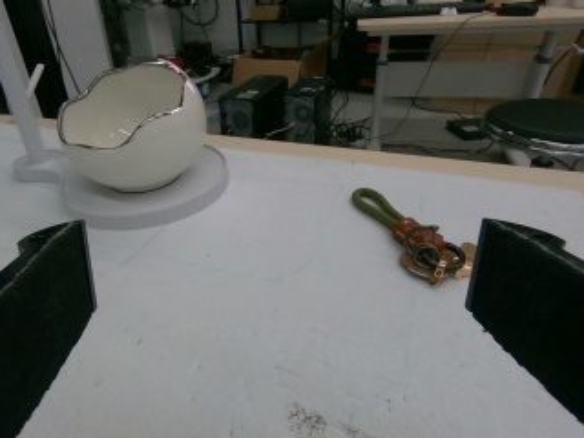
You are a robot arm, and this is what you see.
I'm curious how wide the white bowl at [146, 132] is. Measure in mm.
about 121 mm
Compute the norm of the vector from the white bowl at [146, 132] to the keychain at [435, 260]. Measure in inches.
about 9.1 in
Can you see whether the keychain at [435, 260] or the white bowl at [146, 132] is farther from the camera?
the white bowl
